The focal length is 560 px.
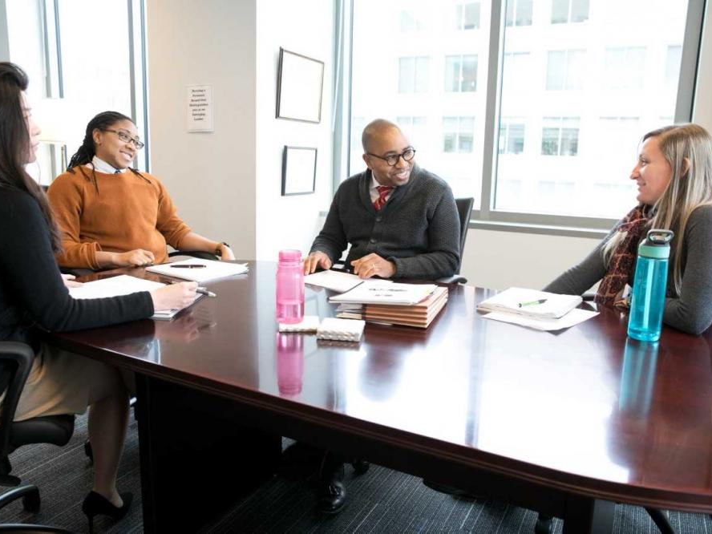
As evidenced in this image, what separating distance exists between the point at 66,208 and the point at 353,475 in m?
1.49

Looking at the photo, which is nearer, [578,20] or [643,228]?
[643,228]

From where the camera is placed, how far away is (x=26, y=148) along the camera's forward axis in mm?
1263

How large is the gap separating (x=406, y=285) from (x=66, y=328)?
868 mm

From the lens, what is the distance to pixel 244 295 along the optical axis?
167 centimetres

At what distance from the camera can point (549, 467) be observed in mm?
737

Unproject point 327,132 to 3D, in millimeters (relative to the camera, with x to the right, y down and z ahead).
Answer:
(-199, -940, 3950)

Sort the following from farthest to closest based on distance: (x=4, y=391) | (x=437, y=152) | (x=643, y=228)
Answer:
1. (x=437, y=152)
2. (x=643, y=228)
3. (x=4, y=391)

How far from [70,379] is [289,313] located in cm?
57

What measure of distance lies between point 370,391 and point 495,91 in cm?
287

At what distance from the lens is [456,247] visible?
86.4 inches

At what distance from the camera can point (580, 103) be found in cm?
328

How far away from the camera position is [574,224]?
3291mm

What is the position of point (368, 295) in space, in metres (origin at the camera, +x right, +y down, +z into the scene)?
(0.03, 0.07, 1.46)

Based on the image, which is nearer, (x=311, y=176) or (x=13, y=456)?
(x=13, y=456)

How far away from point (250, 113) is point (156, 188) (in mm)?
1035

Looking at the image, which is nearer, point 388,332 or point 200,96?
point 388,332

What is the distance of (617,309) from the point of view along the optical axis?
5.29ft

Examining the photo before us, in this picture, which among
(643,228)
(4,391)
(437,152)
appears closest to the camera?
(4,391)

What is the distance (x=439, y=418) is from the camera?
88cm

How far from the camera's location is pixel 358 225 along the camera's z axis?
240cm

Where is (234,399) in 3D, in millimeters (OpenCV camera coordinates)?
(-219, 239, 1016)

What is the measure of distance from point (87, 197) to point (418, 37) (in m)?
2.46
